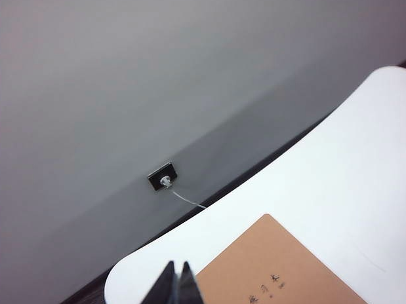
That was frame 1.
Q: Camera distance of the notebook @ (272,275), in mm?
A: 432
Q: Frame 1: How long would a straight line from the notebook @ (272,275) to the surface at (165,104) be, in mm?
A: 516
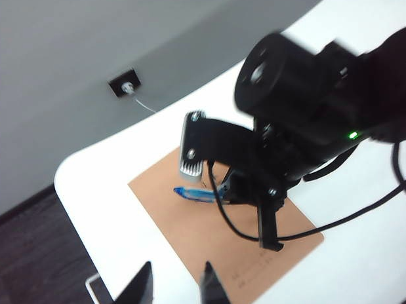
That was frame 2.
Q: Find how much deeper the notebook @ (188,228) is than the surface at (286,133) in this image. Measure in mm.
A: 178
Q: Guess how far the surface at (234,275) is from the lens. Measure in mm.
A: 413
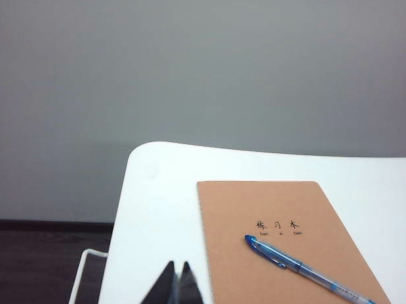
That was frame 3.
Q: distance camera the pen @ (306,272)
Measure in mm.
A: 312
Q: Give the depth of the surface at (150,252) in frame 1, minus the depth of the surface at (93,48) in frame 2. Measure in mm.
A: -288
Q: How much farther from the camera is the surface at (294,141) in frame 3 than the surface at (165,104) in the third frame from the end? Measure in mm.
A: 122
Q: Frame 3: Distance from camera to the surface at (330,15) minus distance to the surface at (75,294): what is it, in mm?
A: 402
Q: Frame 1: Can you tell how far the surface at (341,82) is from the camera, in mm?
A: 1216
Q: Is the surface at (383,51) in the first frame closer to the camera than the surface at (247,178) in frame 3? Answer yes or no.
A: no
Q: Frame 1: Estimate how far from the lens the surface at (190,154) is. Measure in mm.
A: 977
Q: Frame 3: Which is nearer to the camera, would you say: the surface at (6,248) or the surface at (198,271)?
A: surface at (198,271)
